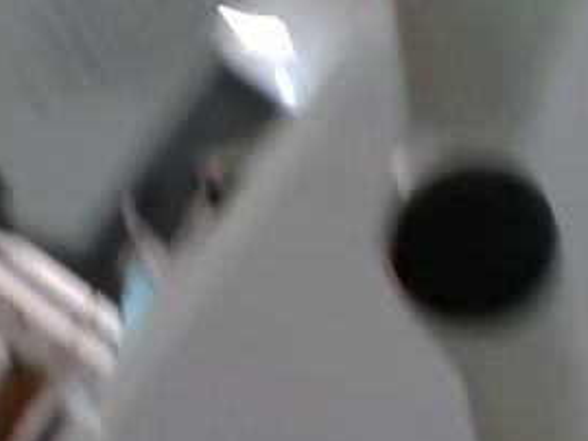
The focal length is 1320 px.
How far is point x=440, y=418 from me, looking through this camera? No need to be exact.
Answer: 30 inches.
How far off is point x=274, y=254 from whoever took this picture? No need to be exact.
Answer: 30 inches.
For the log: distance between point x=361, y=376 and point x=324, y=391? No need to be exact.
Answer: 1 inch.
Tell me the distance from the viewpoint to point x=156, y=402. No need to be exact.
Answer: 30 inches.
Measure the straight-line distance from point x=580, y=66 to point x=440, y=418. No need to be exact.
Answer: 9 inches.
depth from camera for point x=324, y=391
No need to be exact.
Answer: 30 inches.
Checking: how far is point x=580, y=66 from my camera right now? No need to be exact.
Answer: 29 inches.
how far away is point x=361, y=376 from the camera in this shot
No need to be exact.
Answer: 30 inches.
